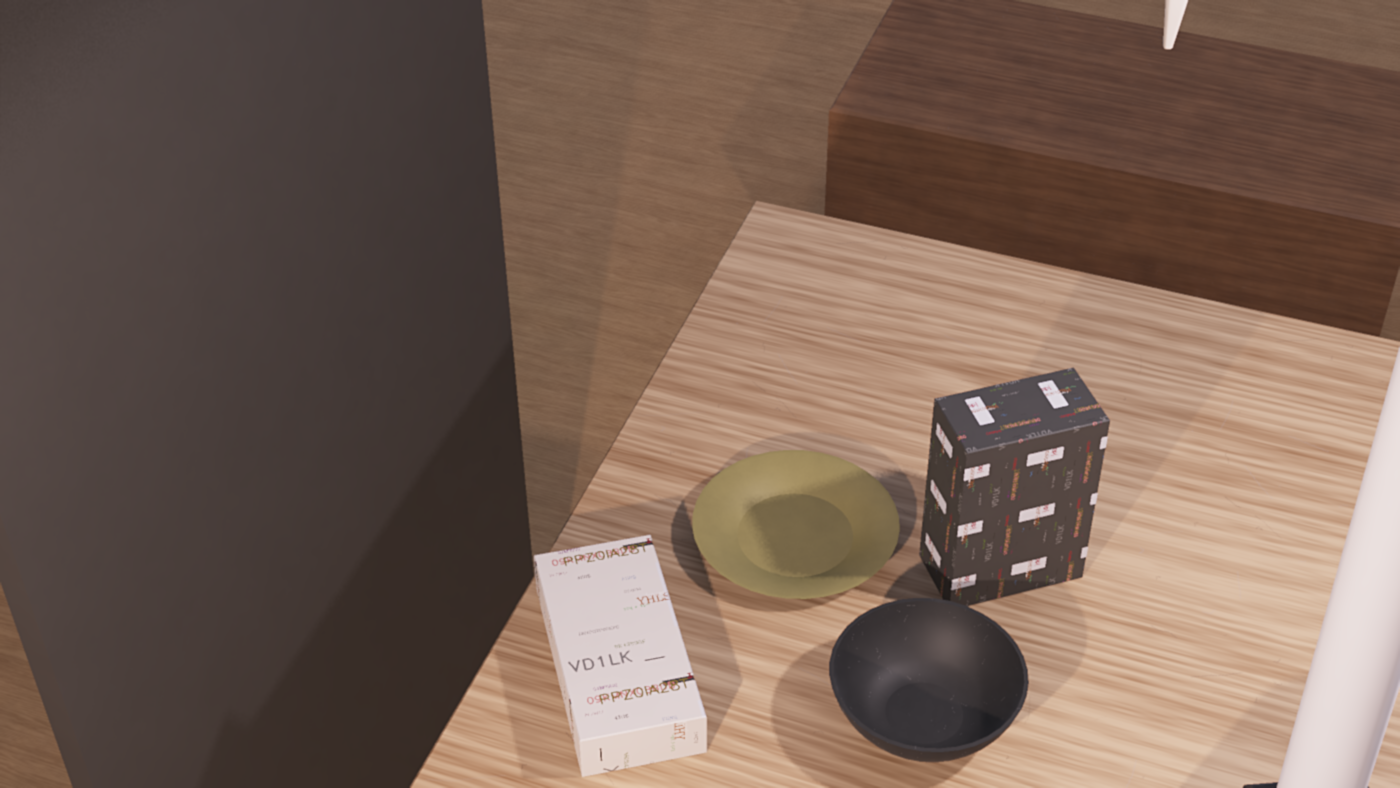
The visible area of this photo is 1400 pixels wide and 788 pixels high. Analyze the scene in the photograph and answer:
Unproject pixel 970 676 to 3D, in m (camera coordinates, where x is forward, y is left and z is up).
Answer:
(1.402, -0.187, -0.195)

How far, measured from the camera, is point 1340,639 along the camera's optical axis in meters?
1.074

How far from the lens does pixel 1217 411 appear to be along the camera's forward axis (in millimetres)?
1616

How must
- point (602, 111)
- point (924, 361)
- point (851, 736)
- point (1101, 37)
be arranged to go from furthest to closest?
1. point (602, 111)
2. point (1101, 37)
3. point (924, 361)
4. point (851, 736)

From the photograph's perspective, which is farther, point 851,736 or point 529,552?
point 529,552

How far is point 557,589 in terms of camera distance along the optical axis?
1.427m

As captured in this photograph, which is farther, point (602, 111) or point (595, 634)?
point (602, 111)

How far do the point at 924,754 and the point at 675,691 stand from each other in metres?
0.171

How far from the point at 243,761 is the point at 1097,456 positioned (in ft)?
2.548

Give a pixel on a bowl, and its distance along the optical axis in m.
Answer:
(928, 678), 1.409 m

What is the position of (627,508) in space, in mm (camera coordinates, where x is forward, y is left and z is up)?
(1540, 55, -87)

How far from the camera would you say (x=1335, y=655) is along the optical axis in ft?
3.552

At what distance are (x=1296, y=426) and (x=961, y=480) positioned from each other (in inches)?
14.64

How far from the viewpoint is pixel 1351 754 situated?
112.0cm

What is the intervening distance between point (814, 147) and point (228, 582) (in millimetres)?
1832

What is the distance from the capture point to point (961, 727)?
137.8 centimetres

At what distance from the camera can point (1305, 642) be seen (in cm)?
143.7

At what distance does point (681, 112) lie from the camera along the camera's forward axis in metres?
3.341
